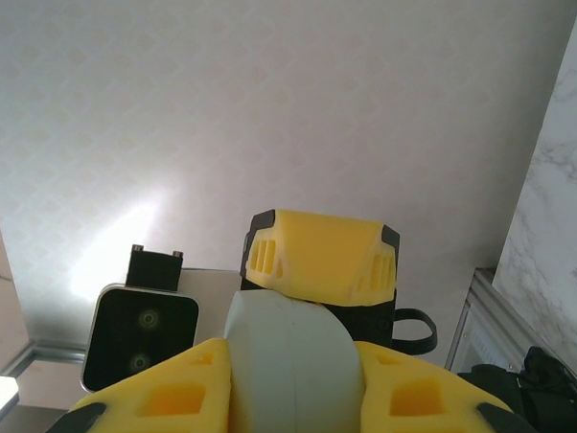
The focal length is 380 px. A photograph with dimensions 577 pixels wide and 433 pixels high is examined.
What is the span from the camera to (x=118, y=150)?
25.96 inches

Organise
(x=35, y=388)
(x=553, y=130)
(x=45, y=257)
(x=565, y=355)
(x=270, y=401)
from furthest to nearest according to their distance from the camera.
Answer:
1. (x=35, y=388)
2. (x=45, y=257)
3. (x=553, y=130)
4. (x=565, y=355)
5. (x=270, y=401)

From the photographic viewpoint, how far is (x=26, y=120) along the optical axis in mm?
645

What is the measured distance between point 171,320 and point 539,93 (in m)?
0.705

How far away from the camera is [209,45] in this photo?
1.985 ft

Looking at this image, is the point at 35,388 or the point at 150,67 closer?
the point at 150,67

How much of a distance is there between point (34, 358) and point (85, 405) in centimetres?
95.3

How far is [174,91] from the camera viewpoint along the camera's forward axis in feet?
2.057

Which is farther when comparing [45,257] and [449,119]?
[45,257]

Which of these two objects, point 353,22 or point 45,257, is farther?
point 45,257

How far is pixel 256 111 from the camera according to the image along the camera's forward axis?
637 mm

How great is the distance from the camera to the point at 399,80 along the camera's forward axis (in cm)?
62.3

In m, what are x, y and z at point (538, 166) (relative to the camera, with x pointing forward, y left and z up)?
(0.579, -0.387, 0.078)

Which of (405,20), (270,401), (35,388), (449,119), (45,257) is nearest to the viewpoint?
(270,401)

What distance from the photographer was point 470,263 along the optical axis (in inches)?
28.82

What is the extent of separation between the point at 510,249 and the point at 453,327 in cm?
23.1

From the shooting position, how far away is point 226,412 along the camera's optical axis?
0.071 meters

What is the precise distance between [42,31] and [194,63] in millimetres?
243

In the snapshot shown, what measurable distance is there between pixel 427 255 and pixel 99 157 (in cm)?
63.0

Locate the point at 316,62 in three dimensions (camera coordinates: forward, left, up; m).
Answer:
(0.614, -0.046, 0.250)

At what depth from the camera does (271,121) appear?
0.642 m

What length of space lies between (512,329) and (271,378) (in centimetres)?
65.2

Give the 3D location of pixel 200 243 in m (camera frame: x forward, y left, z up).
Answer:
(0.718, 0.166, -0.052)
